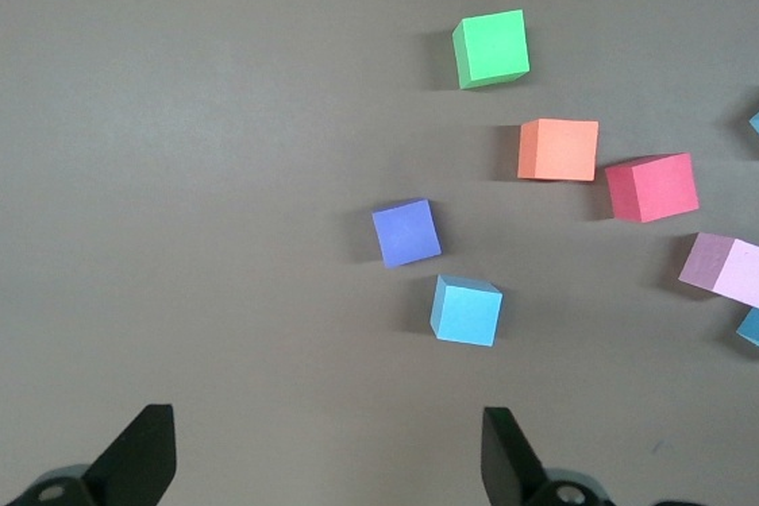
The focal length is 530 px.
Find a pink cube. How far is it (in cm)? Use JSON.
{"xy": [732, 267], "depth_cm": 54.6}
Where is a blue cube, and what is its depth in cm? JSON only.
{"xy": [403, 226], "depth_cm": 54.4}
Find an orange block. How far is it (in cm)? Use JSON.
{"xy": [555, 146], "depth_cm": 53.4}
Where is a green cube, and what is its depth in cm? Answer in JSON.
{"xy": [489, 43], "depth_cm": 51.9}
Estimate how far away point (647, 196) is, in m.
0.540
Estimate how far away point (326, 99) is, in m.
0.585
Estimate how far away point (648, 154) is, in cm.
59.4
